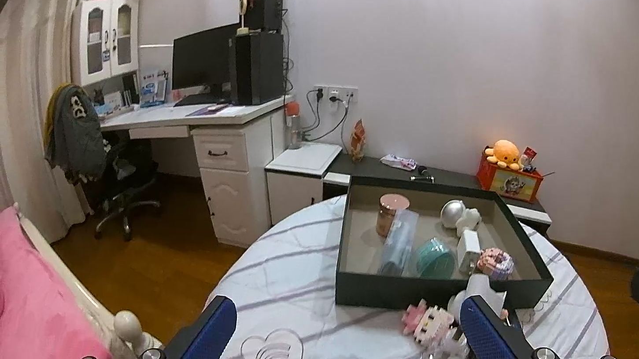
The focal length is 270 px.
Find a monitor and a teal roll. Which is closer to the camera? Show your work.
Monitor: pixel (207, 62), depth ≈ 124.0 cm
Teal roll: pixel (435, 262), depth ≈ 29.5 cm
Depths: 29.5 < 124.0
Closer: teal roll
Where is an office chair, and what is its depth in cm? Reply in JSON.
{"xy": [119, 190], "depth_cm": 127.4}
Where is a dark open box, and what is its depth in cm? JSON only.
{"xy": [436, 293], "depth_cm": 28.0}
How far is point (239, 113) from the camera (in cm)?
101.9
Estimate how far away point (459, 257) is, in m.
0.362
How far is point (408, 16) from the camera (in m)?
1.066
